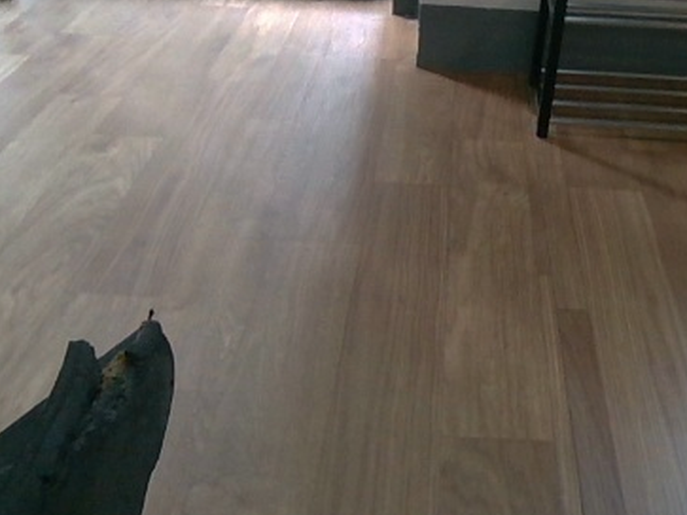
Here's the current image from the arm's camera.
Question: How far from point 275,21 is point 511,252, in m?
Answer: approx 0.879 m

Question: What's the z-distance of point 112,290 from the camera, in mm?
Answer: About 869 mm from the camera.

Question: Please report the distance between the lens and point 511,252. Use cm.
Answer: Close to 88.9 cm.

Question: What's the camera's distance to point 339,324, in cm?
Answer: Its depth is about 81.4 cm.

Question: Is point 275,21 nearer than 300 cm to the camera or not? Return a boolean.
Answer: true

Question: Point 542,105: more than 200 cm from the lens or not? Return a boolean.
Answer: false

